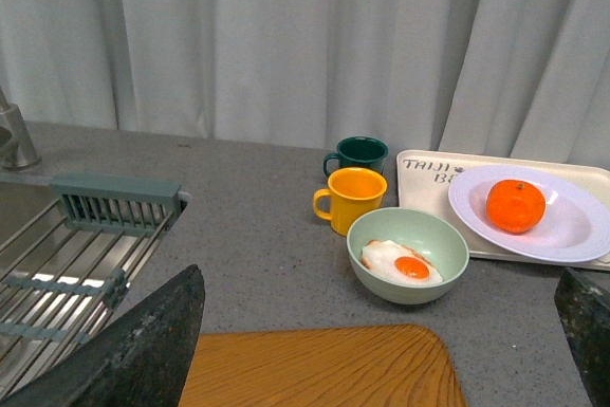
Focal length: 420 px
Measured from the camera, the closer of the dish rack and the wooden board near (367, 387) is the wooden board.
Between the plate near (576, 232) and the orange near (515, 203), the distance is 116 mm.
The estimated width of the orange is 73 mm.
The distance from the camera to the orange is 553 mm.
